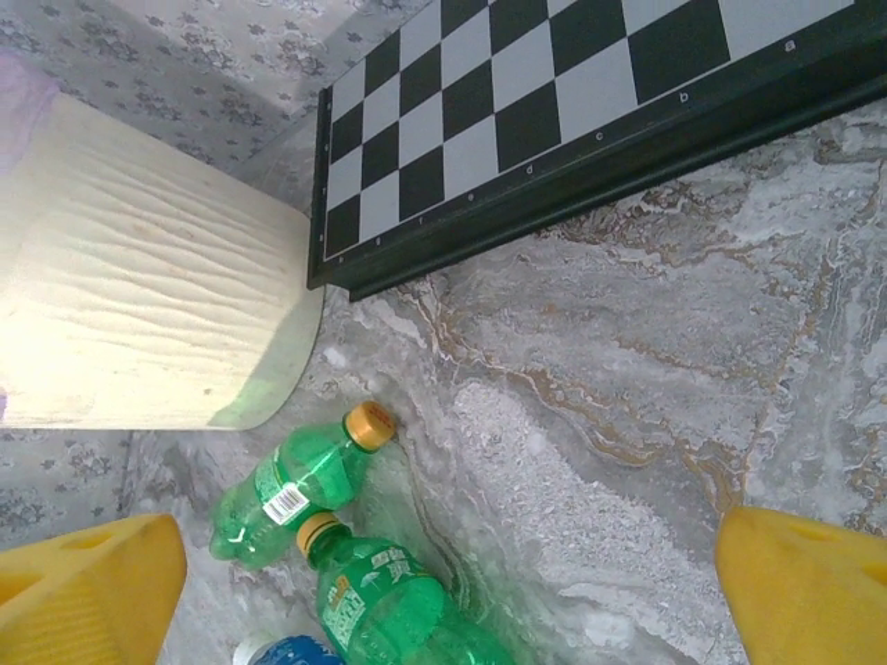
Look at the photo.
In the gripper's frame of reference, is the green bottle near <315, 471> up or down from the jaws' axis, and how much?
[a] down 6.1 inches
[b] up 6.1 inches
a

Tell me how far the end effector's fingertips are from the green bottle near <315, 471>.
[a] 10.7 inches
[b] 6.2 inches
a

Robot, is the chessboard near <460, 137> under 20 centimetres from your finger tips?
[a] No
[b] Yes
a

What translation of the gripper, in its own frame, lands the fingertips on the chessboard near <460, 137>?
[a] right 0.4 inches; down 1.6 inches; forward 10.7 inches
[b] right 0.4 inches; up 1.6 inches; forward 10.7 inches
b

